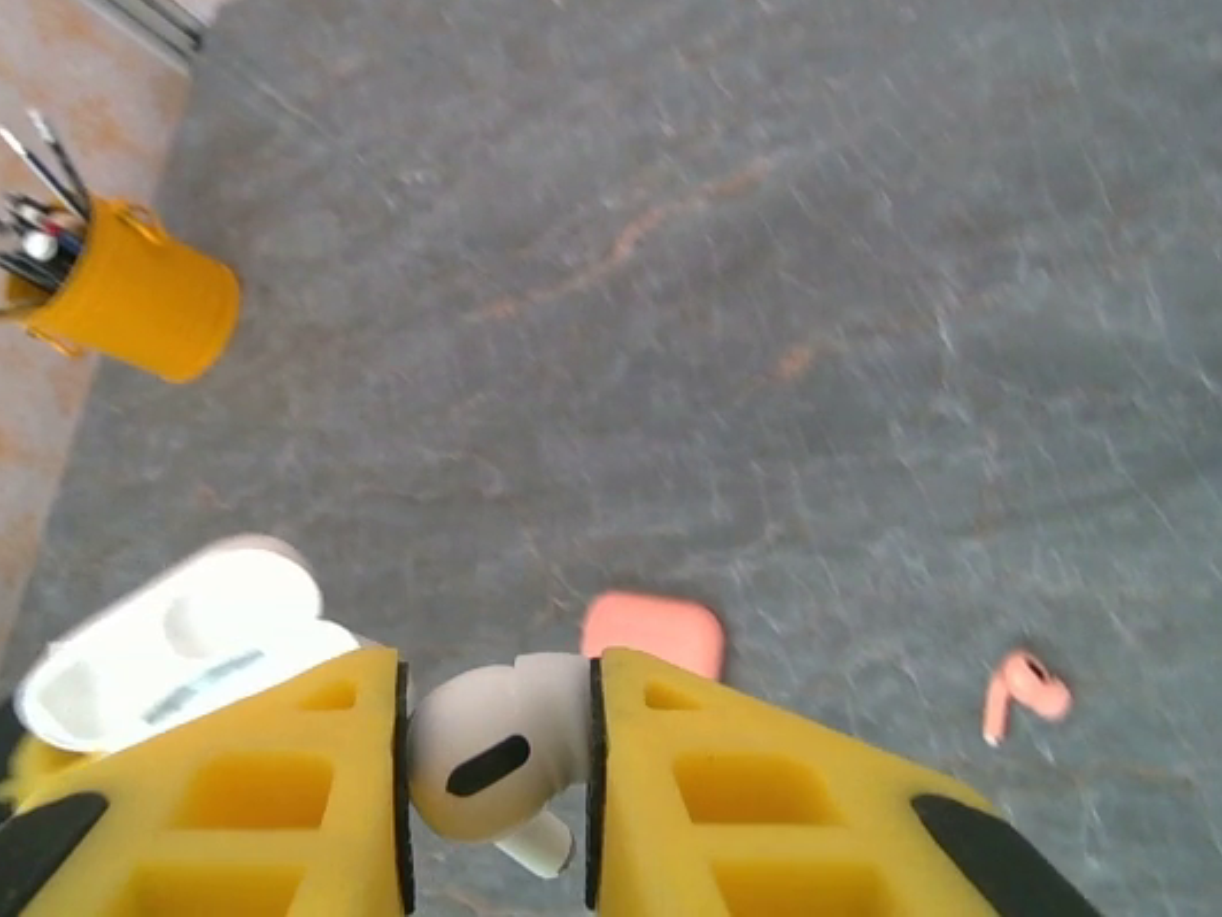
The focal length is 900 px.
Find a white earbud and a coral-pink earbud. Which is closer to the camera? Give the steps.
White earbud: pixel (499, 734), depth: about 8.7 cm
Coral-pink earbud: pixel (1025, 681), depth: about 29.3 cm
Comparison: 8.7 < 29.3
Answer: white earbud
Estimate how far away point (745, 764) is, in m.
0.070
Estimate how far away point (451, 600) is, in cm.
44.4
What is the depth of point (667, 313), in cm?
43.2
